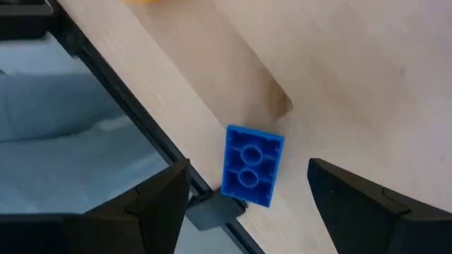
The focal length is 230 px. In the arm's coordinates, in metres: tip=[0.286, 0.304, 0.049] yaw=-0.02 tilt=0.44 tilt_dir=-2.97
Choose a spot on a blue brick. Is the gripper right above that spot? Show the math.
Blue brick: pixel (253, 150)
Going straight down, the gripper lands at: (260, 149)
Gap right in the image ≈ -0.005 m
Gap up in the image ≈ -0.003 m
Image right, in the arm's axes = (cos(yaw), sin(yaw)) = (cos(-0.02), sin(-0.02)) = (1.000, -0.020)
Image up, in the arm's axes = (-sin(yaw), cos(yaw)) = (0.020, 1.000)
Move = gap right × image right + gap up × image up = -0.005 × (1.000, -0.020) + (-0.003) × (0.020, 1.000) = (-0.005, -0.003) m
Goal = tip + move = (0.286, 0.304) + (-0.005, -0.003) = (0.281, 0.301) m
Length of the move = √((-0.005)² + (-0.003)²) = 0.006 m
Lined up (within 0.02 m)? 0.006 < 0.02, so yes
